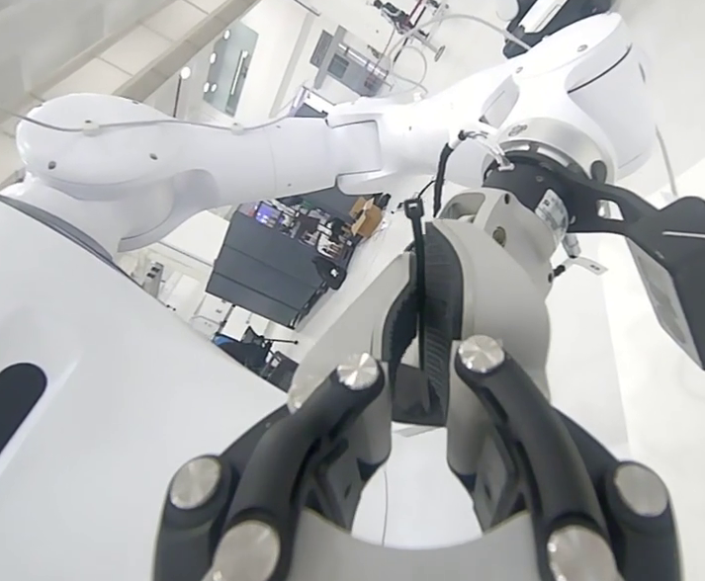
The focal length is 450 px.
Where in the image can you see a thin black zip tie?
[420, 284]

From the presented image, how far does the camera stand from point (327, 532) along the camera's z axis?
0.070m

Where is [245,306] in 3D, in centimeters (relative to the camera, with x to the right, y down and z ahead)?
(-120.1, 15.2, 552.6)

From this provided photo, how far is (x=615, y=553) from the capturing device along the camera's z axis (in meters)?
0.064

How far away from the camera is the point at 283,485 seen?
2.93 inches

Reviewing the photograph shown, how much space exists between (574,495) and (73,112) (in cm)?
46.7

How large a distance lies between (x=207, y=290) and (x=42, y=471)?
209.53 inches

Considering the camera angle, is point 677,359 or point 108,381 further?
point 677,359

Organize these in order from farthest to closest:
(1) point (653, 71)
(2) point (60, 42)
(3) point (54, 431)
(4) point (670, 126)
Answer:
(2) point (60, 42), (1) point (653, 71), (4) point (670, 126), (3) point (54, 431)

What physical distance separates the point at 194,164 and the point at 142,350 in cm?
18.2

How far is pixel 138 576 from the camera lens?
29.9cm

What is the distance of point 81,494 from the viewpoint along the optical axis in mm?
285

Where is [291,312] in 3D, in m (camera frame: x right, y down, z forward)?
(-0.674, 0.228, 5.534)

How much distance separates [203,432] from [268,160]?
25.0 cm

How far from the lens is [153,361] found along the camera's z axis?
1.077 ft

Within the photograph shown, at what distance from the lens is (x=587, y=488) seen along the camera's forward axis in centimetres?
6.7

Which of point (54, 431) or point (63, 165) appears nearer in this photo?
point (54, 431)

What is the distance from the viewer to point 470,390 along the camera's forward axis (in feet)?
0.287
